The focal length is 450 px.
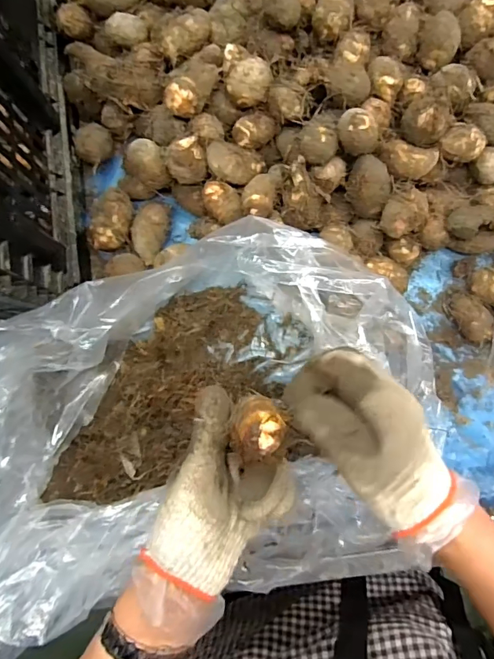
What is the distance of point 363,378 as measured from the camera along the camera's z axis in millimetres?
290

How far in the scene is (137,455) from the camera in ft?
1.525

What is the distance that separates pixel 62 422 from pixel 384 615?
0.429 m

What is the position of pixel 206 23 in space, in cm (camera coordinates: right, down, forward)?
(-3.7, -29.8, 42.8)

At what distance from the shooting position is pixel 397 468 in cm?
27.2

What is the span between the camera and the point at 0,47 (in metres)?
0.384

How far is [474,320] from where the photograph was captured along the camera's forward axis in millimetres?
423

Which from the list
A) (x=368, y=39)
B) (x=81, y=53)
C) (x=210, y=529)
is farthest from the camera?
(x=81, y=53)

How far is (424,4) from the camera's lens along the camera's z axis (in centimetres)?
42.3

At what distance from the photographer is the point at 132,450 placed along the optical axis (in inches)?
18.19

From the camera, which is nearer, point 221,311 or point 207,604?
point 207,604

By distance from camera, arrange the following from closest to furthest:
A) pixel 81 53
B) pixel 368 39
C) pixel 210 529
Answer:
pixel 210 529 < pixel 368 39 < pixel 81 53

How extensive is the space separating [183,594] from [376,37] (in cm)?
49.5

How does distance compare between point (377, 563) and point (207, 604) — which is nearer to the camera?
point (207, 604)

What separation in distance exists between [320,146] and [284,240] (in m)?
0.093

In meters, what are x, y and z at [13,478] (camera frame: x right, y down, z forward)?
(-0.203, 0.131, 0.438)

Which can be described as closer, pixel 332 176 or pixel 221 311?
pixel 332 176

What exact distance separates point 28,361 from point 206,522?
23.0cm

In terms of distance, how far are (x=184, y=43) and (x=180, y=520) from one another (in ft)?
1.362

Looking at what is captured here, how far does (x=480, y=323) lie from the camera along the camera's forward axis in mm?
421

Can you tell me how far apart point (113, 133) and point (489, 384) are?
486 millimetres

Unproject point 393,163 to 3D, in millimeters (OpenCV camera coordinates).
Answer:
(141, -159, 405)

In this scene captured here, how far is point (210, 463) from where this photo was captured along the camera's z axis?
309 mm
